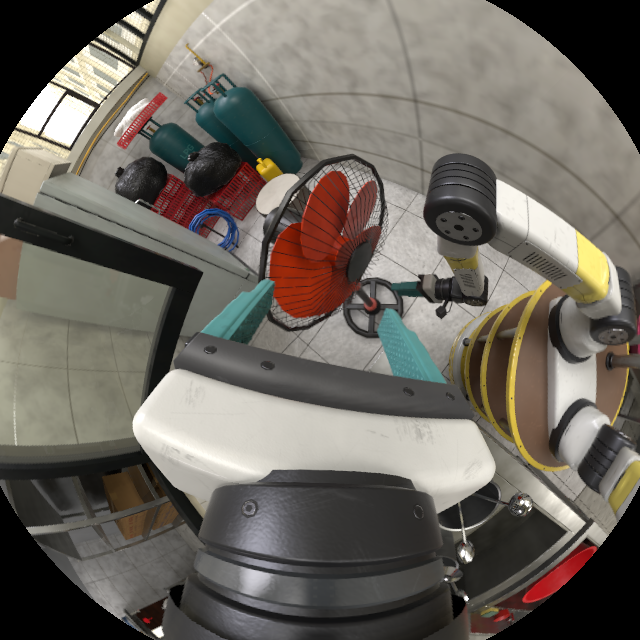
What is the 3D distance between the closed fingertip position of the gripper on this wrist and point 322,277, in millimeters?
345

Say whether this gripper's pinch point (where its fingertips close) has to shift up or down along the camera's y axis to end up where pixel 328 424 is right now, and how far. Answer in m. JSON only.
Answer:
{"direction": "down", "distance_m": 0.038}

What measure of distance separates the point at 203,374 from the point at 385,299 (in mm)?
1423

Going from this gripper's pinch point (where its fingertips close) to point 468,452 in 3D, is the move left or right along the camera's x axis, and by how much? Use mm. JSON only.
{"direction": "right", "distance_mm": 38}

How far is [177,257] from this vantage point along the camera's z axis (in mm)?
988

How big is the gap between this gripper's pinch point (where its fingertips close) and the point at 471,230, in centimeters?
21.0

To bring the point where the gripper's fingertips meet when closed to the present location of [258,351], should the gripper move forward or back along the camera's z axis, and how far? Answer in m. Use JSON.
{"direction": "back", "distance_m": 0.112}

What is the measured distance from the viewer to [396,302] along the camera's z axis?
1.337m

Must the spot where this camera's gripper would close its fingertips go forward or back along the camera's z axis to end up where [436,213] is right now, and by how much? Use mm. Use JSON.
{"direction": "forward", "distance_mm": 33}

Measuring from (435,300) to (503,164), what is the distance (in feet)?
2.976

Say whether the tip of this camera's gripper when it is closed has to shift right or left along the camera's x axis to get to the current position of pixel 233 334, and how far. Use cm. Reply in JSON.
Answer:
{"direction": "left", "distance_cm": 4.9}

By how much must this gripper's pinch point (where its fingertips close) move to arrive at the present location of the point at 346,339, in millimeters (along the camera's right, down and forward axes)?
(172, 143, 1276)

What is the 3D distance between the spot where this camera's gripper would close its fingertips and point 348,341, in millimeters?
1291

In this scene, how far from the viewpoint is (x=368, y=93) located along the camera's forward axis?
0.709 metres

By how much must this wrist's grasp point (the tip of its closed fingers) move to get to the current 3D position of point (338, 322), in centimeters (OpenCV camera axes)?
(12.1, 2.8, 131.5)

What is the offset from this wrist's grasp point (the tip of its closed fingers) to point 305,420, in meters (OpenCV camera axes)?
(-0.011, 0.037, -0.134)

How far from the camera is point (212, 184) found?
1552 mm

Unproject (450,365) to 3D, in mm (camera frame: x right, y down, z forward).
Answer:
(745, 260, 1068)

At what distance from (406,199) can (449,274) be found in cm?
68.3

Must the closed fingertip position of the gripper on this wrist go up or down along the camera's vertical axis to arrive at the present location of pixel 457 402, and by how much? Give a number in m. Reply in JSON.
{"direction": "down", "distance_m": 0.044}
